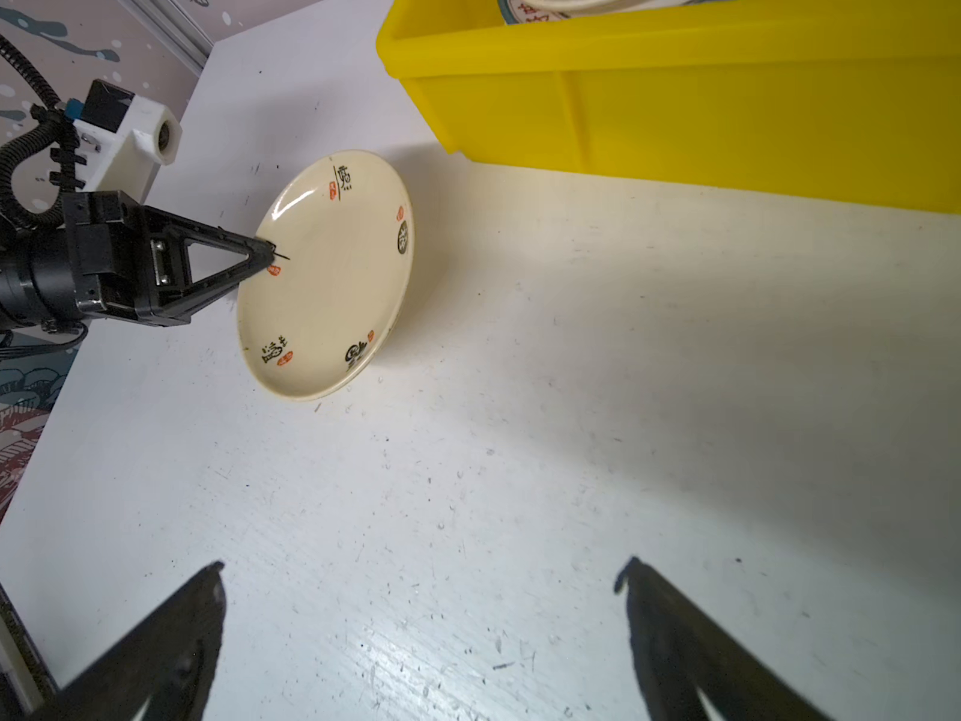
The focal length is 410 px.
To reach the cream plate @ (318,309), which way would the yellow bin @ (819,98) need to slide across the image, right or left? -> Left.
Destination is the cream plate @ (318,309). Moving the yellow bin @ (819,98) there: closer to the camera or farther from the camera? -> Farther.
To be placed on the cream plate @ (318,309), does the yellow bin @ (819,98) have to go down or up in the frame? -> Down.
